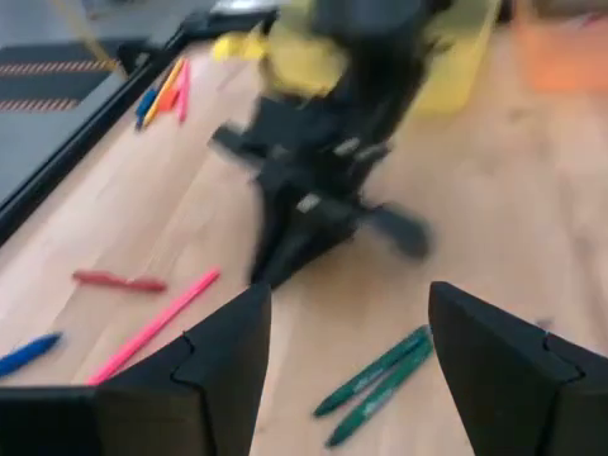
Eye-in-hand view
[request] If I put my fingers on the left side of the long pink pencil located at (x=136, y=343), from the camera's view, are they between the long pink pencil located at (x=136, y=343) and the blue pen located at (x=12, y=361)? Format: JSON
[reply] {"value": "yes"}
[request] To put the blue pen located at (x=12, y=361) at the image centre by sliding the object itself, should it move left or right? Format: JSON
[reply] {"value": "right"}
